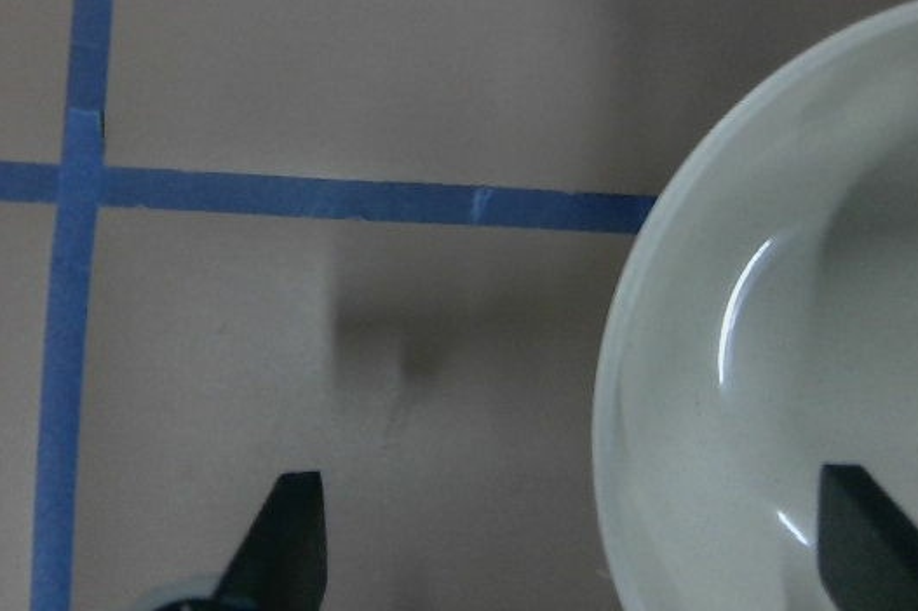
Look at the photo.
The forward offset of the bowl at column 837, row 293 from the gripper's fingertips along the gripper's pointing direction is 1.5 in.
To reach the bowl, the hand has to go right.
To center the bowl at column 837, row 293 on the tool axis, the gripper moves 2.7 in to the right and 1.2 in up.
